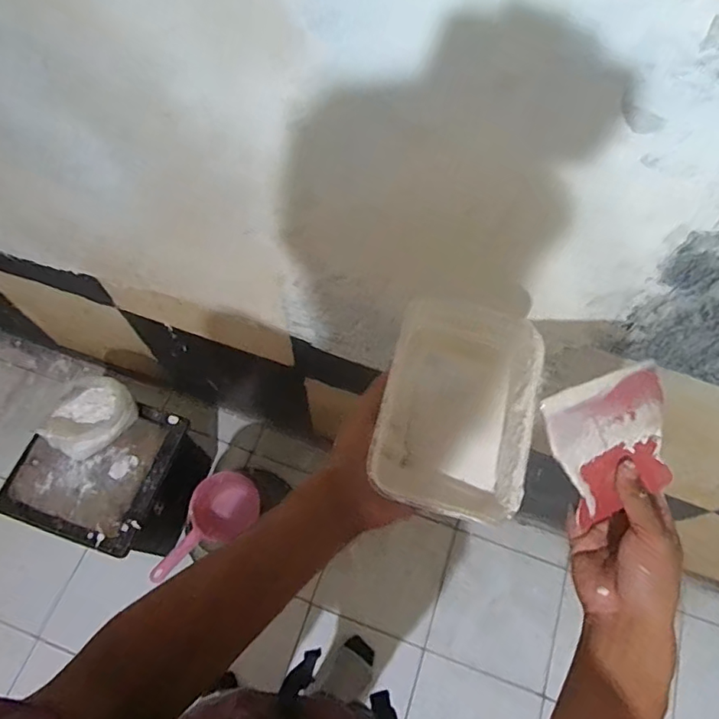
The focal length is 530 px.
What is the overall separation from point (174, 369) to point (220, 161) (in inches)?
35.01

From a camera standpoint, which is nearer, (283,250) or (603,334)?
(603,334)

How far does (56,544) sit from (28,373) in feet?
1.59

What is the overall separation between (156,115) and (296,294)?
29.7 centimetres

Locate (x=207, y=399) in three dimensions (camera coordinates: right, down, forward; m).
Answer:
(-0.410, 0.109, 1.423)

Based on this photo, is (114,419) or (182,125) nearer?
(182,125)

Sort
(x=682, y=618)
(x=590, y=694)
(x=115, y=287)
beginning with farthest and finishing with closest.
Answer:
1. (x=682, y=618)
2. (x=115, y=287)
3. (x=590, y=694)

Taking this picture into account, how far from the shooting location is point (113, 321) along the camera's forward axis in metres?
1.43

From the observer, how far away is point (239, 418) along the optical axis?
1.46 metres

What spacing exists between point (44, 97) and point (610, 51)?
1.896 feet

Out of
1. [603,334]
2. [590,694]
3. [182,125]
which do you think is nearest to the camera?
[590,694]

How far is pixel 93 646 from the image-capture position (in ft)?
1.24

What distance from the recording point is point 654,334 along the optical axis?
0.56 metres

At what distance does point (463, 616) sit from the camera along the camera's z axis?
1338mm

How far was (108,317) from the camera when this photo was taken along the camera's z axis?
55.67 inches

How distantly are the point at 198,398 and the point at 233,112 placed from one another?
103.4 cm

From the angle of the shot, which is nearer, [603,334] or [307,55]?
[307,55]

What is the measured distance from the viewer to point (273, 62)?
426mm

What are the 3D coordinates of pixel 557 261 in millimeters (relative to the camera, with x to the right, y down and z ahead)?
(195, -96, 518)

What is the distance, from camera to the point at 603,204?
435mm

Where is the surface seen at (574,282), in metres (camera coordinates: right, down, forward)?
(0.218, -0.078, 0.532)

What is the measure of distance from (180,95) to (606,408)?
0.47 meters

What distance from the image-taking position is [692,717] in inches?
51.07
